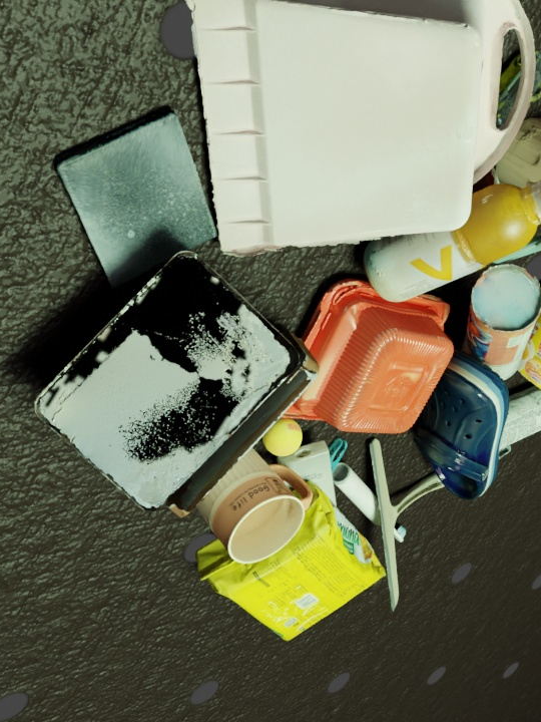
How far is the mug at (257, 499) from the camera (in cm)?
91.1
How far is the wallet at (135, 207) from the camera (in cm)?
70.1
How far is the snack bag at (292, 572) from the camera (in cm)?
105.5
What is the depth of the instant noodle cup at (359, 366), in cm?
94.3
